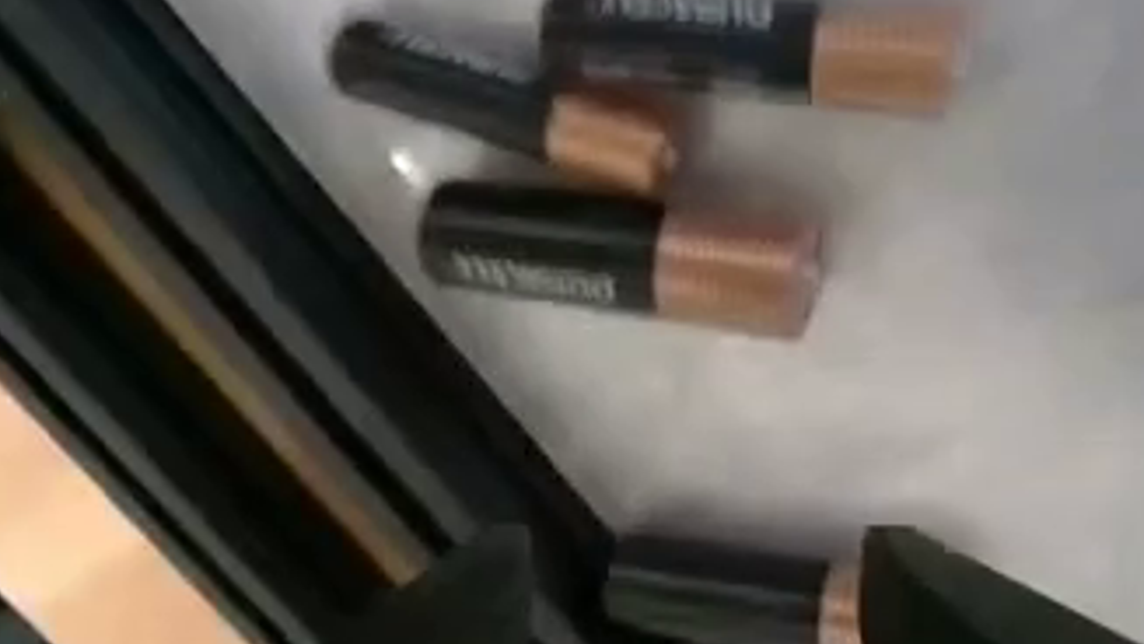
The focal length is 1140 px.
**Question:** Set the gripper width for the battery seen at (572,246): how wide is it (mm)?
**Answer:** Approximately 13 mm.

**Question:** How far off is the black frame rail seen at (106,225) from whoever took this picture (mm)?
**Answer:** Approximately 172 mm.

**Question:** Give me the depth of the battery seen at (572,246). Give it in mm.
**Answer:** Approximately 136 mm.

